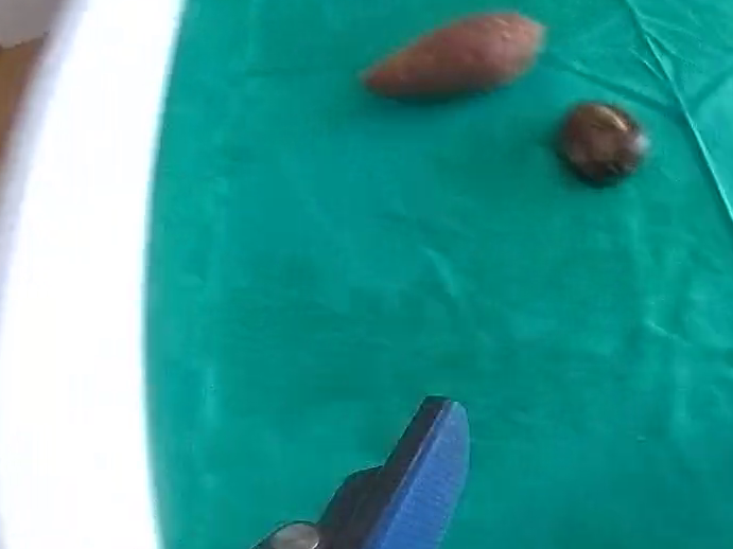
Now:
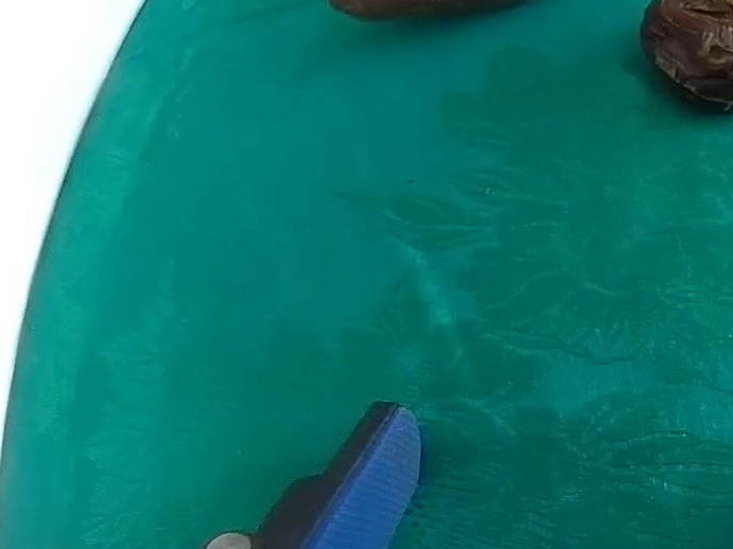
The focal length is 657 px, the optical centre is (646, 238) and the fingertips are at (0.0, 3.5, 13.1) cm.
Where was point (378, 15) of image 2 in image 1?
[391, 95]
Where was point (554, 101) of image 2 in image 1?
[505, 168]
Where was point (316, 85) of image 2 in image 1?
[347, 137]
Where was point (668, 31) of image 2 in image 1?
[574, 136]
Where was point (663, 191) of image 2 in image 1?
[567, 229]
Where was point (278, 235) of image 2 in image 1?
[345, 242]
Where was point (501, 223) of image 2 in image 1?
[479, 240]
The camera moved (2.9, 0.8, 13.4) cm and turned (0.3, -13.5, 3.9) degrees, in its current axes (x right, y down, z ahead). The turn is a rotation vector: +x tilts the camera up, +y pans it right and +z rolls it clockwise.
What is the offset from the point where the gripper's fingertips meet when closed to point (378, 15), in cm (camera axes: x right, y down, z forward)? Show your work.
In image 1: (391, 95)
Lens distortion: significant, but it mostly cancels in the depth
Corrected for the turn = (391, 95) rotated by (-0.3, 13.5, -3.9) degrees = (549, 119)
Shift in x = 549 - 378 = 171 px
Pixels from centre = 549 - 646 = -97 px
Depth = (focal length × move right - pixels from centre × move ahead) / shift = (657 × 2.9 - (-97) × 13.4) / 171 = (1905.3 - (-1299.8)) / 171 = 3205.1 / 171 = 18.7 cm
Right of the camera ≈ -8.5 cm
Down from the camera ≈ -7.1 cm
From the fingertips = (right, down, depth) - fingertips = (-8.5, -7.1, 18.7) - (0.0, 3.5, 13.1) = (-8.5, -10.6, 5.6) cm
If I closed now, would that point be between the fingertips? no
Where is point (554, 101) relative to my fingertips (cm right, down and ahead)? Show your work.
In image 1: (505, 168)
Lens distortion: small
Corrected for the turn = (505, 168) rotated by (-0.3, 13.5, -3.9) degrees = (658, 177)
Shift in x = 658 - 554 = 104 px
Pixels from centre = 658 - 646 = 12 px
Depth = (focal length × move right - pixels from centre × move ahead) / shift = (657 × 2.9 - 12 × 13.4) / 104 = (1905.3 - 160.8) / 104 = 1744.5 / 104 = 16.8 cm
Right of the camera = (x - centre x) × depth / focal length = (554 - 646) × 16.8 / 657 = -2.4 cm
Down from the camera = (y - centre y) × depth / focal length = (101 - 238) × 16.8 / 657 = -3.5 cm
From the fingertips = (right, down, depth) - fingertips = (-2.4, -3.5, 16.8) - (0.0, 3.5, 13.1) = (-2.4, -7.0, 3.7) cm
If I closed now, would that point be between the fingertips? no
